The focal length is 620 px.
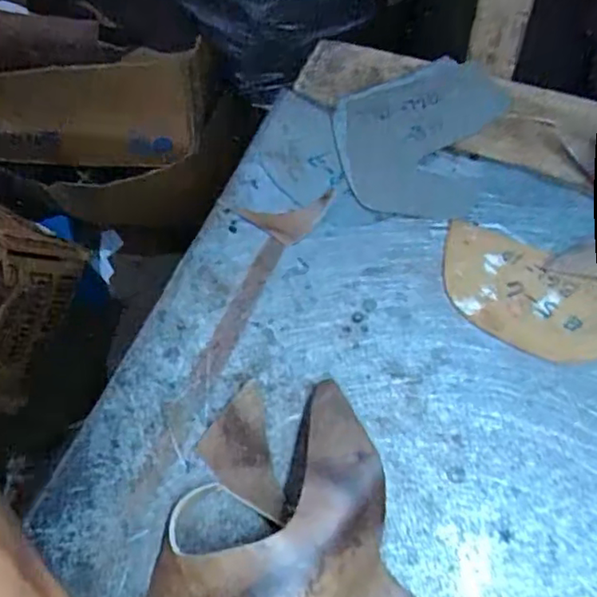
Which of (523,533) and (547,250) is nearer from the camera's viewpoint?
(523,533)

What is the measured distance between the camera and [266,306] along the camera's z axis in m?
0.406

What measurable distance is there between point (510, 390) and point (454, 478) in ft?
0.210

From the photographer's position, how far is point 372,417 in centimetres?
37.1

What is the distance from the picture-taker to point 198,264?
0.420 m

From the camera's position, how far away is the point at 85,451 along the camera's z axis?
0.366 meters

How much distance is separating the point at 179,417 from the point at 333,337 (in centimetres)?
10.7

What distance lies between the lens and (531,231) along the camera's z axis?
1.369 feet

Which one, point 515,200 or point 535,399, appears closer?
point 535,399

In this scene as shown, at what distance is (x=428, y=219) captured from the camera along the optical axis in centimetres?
42.8

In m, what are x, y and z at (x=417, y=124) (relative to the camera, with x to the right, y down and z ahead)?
(0.087, -0.129, 0.456)

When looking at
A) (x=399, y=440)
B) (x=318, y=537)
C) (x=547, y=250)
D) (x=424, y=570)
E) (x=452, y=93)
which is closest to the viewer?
(x=318, y=537)

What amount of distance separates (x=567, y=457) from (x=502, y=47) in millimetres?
302

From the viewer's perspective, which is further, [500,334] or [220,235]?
[220,235]

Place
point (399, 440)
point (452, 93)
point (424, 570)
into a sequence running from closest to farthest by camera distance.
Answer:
point (424, 570), point (399, 440), point (452, 93)

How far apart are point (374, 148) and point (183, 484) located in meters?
0.266

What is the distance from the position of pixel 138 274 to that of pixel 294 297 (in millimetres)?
276

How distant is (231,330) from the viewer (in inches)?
15.71

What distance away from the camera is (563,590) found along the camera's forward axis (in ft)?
1.058

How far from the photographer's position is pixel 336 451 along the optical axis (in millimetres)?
321

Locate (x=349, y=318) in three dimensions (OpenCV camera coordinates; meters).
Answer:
(0.033, 0.013, 0.400)

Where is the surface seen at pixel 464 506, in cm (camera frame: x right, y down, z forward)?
(9.3, 11.6, 34.4)

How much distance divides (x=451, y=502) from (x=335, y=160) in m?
0.247
